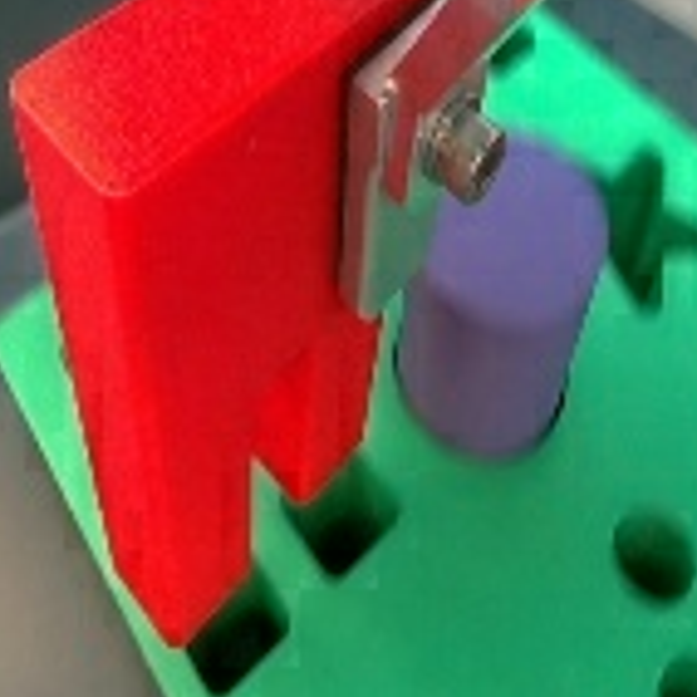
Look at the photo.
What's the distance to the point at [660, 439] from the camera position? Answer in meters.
about 0.230m
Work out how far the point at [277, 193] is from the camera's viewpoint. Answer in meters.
about 0.117m
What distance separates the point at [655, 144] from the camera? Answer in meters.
about 0.283m
